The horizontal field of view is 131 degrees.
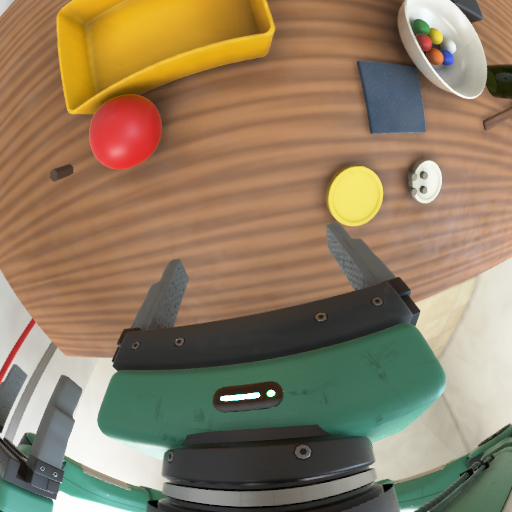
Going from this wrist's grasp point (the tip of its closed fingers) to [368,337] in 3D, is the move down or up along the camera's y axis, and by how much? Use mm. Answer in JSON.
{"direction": "down", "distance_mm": 27}

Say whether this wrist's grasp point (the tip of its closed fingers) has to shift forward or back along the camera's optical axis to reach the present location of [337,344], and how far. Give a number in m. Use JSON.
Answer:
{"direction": "back", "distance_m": 0.105}

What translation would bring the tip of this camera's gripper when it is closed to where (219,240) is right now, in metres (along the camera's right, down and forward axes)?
(-0.043, -0.016, 0.105)

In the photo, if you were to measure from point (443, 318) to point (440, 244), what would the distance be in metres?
2.241

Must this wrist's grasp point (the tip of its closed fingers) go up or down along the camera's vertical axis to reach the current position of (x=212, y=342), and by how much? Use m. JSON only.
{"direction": "down", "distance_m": 0.032}

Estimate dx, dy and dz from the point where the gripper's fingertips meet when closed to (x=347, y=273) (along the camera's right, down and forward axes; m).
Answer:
(0.056, 0.013, -0.039)

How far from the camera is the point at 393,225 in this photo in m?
0.267

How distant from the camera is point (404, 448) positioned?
5.188 ft

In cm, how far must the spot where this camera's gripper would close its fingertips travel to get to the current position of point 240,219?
10.2

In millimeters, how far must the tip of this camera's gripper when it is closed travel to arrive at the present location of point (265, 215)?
102

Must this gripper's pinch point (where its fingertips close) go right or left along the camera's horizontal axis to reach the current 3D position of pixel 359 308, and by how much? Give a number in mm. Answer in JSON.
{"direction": "right", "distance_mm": 36}

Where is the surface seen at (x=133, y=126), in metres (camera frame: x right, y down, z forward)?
(-0.101, -0.107, 0.144)

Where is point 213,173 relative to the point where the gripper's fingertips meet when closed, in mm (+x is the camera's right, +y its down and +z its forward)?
(-44, -87, 64)

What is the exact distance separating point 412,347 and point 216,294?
0.284 m

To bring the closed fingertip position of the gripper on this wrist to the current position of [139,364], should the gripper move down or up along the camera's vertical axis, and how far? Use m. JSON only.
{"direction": "down", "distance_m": 0.042}

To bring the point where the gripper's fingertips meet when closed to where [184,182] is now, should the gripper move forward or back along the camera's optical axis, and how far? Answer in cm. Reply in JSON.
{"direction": "forward", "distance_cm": 6.7}

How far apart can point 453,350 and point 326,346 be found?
3229 mm

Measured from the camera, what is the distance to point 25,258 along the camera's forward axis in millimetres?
265

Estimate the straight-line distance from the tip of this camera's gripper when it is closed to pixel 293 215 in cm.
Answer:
11.3

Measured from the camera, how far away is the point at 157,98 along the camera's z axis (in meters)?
0.180
